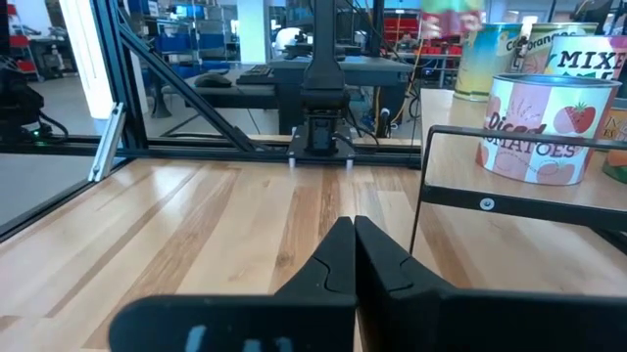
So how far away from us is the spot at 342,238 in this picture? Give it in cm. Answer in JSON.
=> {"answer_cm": 8.4}
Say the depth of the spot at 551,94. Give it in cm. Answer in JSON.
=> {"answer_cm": 16.9}
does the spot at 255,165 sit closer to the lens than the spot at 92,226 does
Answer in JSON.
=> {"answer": false}
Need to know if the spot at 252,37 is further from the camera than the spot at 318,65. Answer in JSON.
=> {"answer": true}
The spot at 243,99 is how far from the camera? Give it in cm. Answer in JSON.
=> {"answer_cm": 100.4}
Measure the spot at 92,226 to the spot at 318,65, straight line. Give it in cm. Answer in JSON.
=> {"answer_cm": 41.4}
